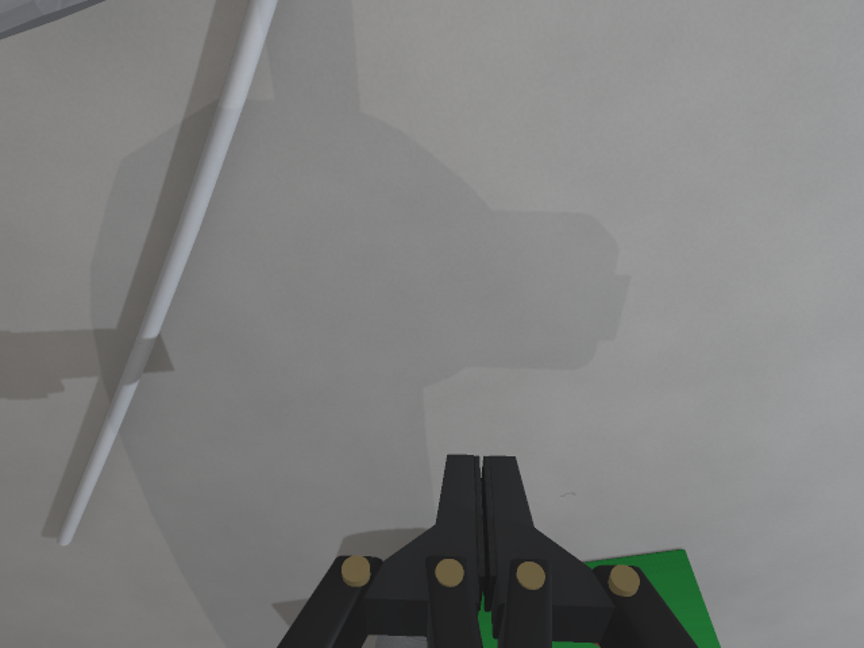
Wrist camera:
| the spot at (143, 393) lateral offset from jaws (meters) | left: 0.097 |
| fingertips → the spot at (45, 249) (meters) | 0.120 |
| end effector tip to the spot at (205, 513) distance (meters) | 0.131 |
